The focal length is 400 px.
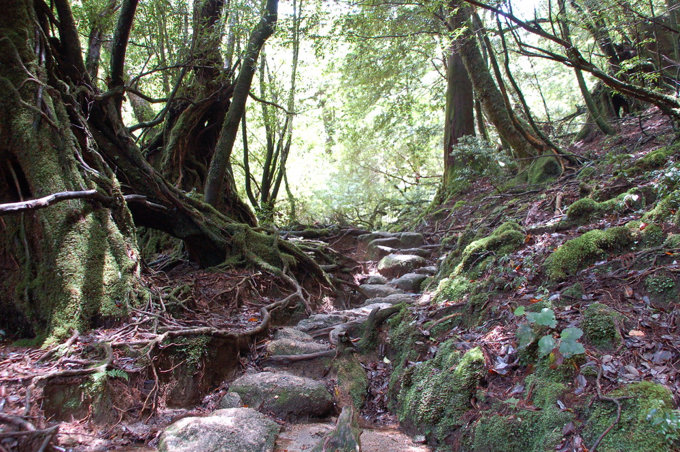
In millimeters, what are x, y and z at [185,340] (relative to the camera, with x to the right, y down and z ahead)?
(-1440, 1075, 3711)

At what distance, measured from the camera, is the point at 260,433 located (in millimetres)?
2850

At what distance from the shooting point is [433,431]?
296 centimetres

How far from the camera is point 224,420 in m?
2.83

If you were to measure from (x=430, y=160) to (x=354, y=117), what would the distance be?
4.99 meters

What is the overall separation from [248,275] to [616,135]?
25.1 ft

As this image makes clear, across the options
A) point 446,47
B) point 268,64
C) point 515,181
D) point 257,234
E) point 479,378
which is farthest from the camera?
point 268,64

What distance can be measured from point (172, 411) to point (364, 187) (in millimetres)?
12321

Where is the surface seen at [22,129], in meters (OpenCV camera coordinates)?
(-3.07, -0.93, 3.83)

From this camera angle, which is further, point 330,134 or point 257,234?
point 330,134

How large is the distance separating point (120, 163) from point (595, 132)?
10.3 meters

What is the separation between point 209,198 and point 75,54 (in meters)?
2.84

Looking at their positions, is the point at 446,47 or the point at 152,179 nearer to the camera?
the point at 152,179

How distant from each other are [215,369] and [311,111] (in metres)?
11.4

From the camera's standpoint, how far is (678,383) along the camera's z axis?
209 centimetres

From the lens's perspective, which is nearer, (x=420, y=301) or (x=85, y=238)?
(x=85, y=238)

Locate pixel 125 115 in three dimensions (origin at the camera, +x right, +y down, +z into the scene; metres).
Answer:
(-7.61, -3.91, 14.07)

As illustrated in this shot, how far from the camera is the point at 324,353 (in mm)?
4285

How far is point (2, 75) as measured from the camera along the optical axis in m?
3.94

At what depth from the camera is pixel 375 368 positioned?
4.20 m

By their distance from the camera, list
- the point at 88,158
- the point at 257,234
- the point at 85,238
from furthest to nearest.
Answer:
1. the point at 257,234
2. the point at 88,158
3. the point at 85,238

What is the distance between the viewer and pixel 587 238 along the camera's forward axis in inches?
142

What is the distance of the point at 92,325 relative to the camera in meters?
3.50
